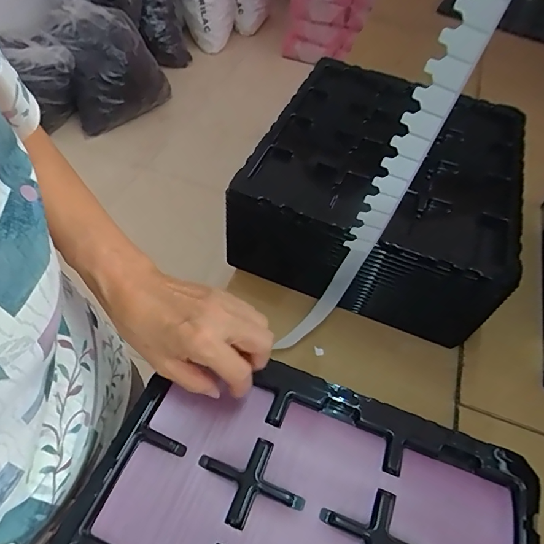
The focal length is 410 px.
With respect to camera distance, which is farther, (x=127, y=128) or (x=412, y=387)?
(x=127, y=128)

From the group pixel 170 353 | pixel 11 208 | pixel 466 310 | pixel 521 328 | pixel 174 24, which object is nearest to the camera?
pixel 11 208

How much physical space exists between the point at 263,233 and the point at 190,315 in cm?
21.7

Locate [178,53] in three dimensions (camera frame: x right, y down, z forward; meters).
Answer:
(-0.491, -1.152, 2.179)

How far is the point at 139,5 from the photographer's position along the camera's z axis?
1909 millimetres

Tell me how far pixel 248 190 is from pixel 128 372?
0.257 metres

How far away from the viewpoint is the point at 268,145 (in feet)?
1.761

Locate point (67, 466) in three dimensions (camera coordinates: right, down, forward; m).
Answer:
(-0.157, 0.149, 0.316)

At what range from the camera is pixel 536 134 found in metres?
0.774

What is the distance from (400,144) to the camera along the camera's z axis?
334 millimetres

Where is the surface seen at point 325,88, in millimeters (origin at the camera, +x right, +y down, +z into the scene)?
(82, -282, 636)

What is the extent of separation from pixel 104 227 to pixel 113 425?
0.222 m

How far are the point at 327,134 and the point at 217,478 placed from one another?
46.0 centimetres

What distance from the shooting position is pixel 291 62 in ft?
7.479

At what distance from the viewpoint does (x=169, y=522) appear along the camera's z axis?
1.041ft

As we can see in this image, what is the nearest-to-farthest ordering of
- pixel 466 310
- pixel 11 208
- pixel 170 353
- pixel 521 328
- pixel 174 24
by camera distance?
pixel 11 208, pixel 170 353, pixel 466 310, pixel 521 328, pixel 174 24

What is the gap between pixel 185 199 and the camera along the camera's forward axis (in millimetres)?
2245

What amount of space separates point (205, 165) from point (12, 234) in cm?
208.5

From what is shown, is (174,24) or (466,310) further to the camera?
(174,24)

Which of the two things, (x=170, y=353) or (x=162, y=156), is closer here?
(x=170, y=353)

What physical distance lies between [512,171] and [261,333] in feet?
1.304

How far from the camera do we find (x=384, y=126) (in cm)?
59.2

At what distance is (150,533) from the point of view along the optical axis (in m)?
0.311
